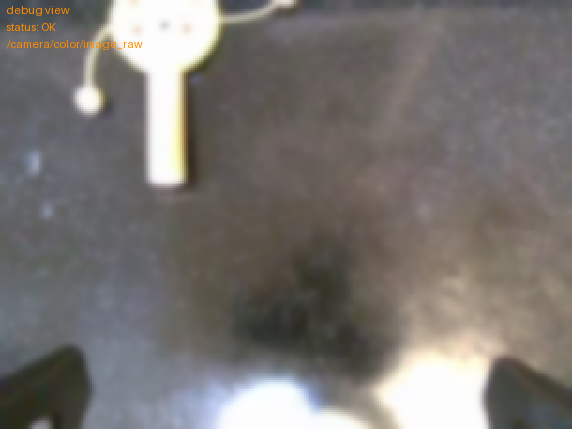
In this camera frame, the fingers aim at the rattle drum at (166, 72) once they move up.
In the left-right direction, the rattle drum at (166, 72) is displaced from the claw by 5.5 centimetres left.
